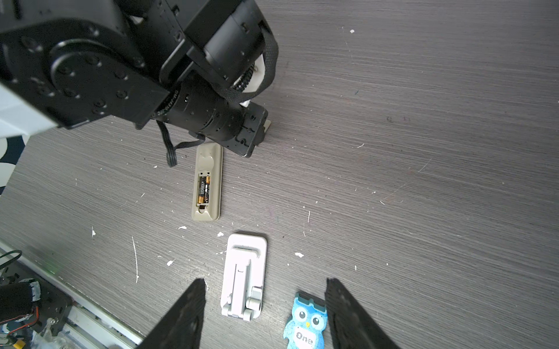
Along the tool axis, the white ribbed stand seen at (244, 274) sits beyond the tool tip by 5.5 inches.
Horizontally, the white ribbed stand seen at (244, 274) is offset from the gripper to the left.
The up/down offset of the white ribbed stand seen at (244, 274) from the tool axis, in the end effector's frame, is 6.6 inches down.
